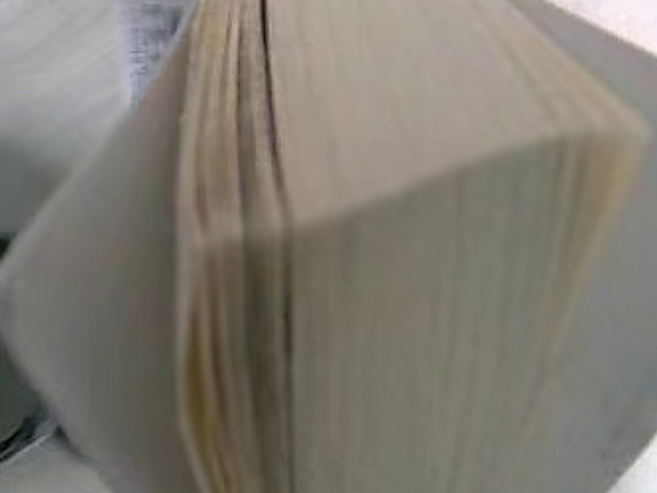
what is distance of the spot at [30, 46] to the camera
Estimated at 23.6 in.

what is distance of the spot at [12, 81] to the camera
Estimated at 23.8 in.

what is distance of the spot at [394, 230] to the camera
Estimated at 2.3 in.

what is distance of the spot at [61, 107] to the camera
Estimated at 24.1 in.

